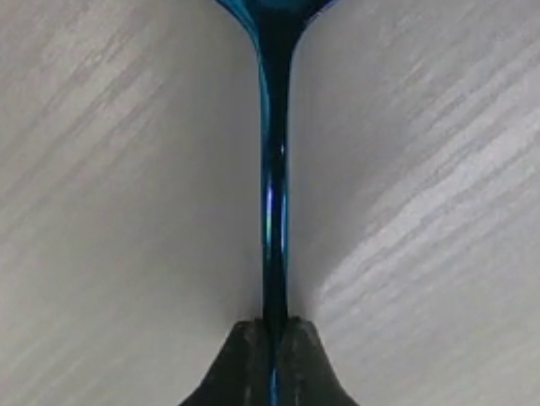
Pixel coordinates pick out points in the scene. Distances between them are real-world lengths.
Report the point-to-point distance between the spot at pixel 332,183 and the spot at pixel 65,228. Reply in plain English.

The estimated distance from the spot at pixel 65,228 to the spot at pixel 332,183 is 4.7 cm.

Give me the range from the camera to the spot at pixel 75,359. Reply in plain English.

Judging by eye, the spot at pixel 75,359 is 15.7 cm from the camera.

How far would I have to move to get from the spot at pixel 108,270 to the spot at pixel 185,108 in a straight line? Reply in plain English.

The actual distance between the spot at pixel 108,270 and the spot at pixel 185,108 is close to 3.5 cm.

Find the depth of the spot at pixel 332,183. Reply in plain English.

The spot at pixel 332,183 appears at a camera distance of 13.6 cm.

Please estimate how far the spot at pixel 538,361 lies from the spot at pixel 75,359. Reply in plain English.

A straight line from the spot at pixel 538,361 to the spot at pixel 75,359 would be 9.1 cm long.

Can you tell how far the spot at pixel 108,270 is from the camera? Reply in plain English.

From where the picture was taken, the spot at pixel 108,270 is about 14.6 cm away.

What's the distance from my viewpoint to the spot at pixel 476,266? Reply in plain English.

The distance between the lens and the spot at pixel 476,266 is 14.5 cm.

Seen from the camera, which is farther off, the spot at pixel 185,108 or the spot at pixel 538,361? Reply in plain English.

When the spot at pixel 185,108 and the spot at pixel 538,361 are compared by camera distance, the farther is the spot at pixel 538,361.

